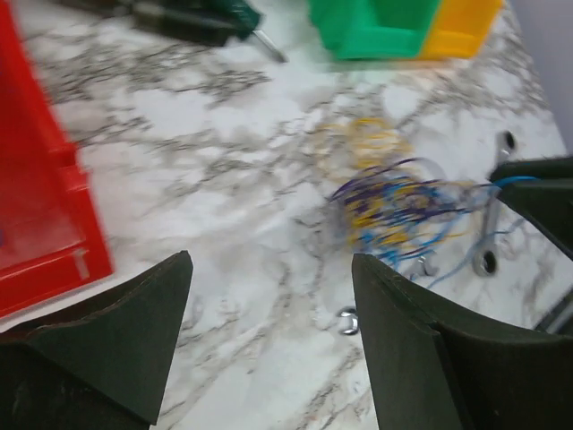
Query: Horizontal alignment with the small combination wrench located at (484, 262) requires moving which way, left or right?
Result: Right, judging by the image.
Query: How much does the wrist need to advance for the fingertips to be even with the small combination wrench located at (484, 262)? Use inches.
Result: Estimated 6.1 inches.
